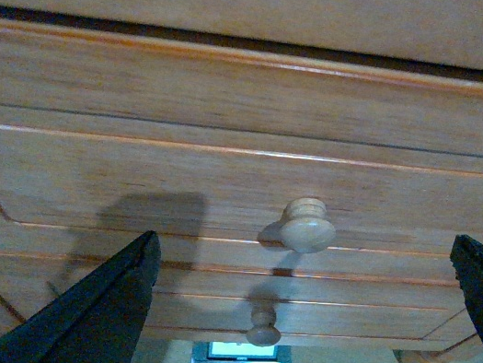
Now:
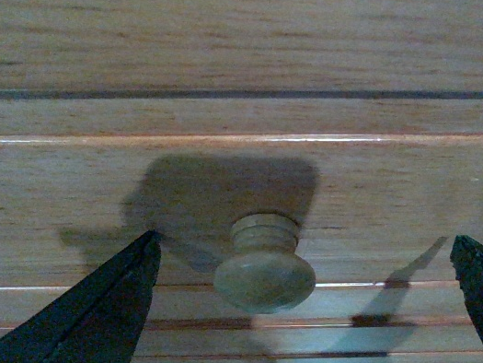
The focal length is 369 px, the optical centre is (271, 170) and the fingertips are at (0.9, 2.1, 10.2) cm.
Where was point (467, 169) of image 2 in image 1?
[421, 185]
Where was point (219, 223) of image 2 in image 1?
[282, 201]
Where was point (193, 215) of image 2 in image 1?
[269, 194]
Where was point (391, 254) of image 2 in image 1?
[373, 230]
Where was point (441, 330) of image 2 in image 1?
[392, 286]
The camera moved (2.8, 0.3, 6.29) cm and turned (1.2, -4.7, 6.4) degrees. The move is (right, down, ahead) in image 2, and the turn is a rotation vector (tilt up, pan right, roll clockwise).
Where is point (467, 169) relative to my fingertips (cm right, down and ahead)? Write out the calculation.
In image 1: (421, 185)
Lens distortion: small, but the parallax is too slight for a reliable depth
Depth ≈ 8.3 cm
Right of the camera = (x − centre x) × depth ÷ focal length = (467 − 271) × 8.3 ÷ 369 = 4.4 cm
Down from the camera = (y − centre y) × depth ÷ focal length = (169 − 170) × 8.3 ÷ 369 = 0.0 cm
From the fingertips = (right, down, depth) − fingertips = (4.4, 0.0, 8.3) − (0.9, 2.1, 10.2) = (3.5, -2.1, -1.9) cm
Between the fingers? no
